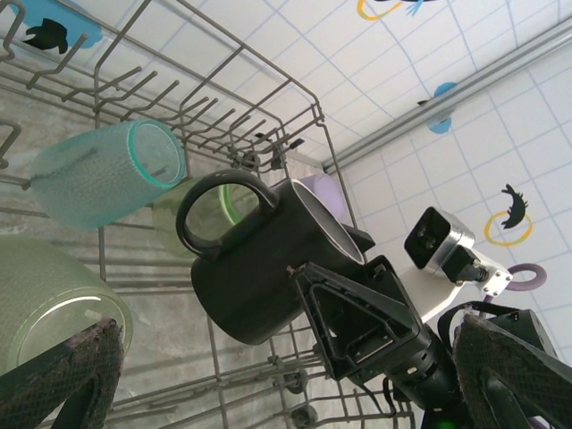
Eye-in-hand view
<question>From the camera's point of view, does the teal tumbler at (x=103, y=174) need to move closer or farther to get to the pale green tumbler at (x=45, y=299)?</question>
<answer>closer</answer>
<question>which way would the pale green tumbler at (x=45, y=299) have to go, left or right, to be in the middle of the frame horizontally?</question>
<answer>right</answer>
<question>In the wrist camera image, does the pale green tumbler at (x=45, y=299) need to be moved right or left to be at the black mug?</question>
<answer>right</answer>
<question>If the gripper stays put, does the teal tumbler at (x=103, y=174) need to shift left to align with it? Answer yes or no.</question>
<answer>no</answer>
<question>Toward the pale green tumbler at (x=45, y=299), does the teal tumbler at (x=103, y=174) need to move up or down in the image?</question>
<answer>down</answer>
<question>To reach the teal tumbler at (x=103, y=174) in this image, which way should the black mug go vertically?</question>
<answer>up</answer>
